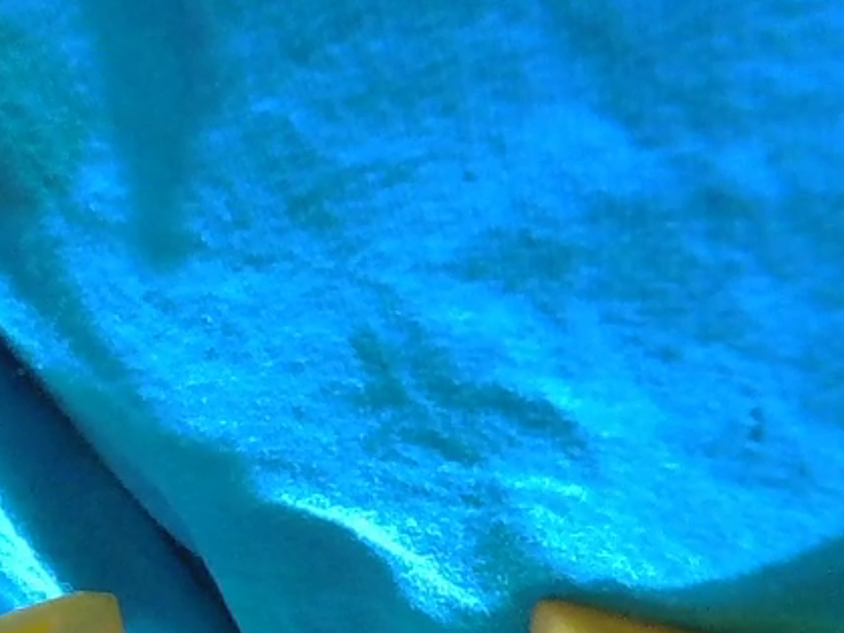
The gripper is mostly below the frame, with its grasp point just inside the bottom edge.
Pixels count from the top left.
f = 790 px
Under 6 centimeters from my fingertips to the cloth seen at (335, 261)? Yep
